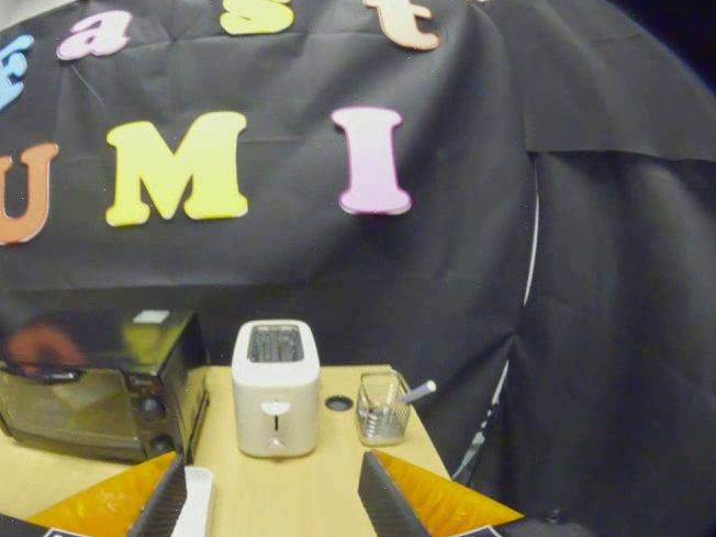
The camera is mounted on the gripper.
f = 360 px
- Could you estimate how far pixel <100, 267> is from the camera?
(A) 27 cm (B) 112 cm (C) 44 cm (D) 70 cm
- D
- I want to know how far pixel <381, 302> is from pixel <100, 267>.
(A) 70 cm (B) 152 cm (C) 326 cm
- A
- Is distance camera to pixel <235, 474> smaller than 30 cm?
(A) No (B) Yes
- A
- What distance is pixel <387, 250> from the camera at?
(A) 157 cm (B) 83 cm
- B
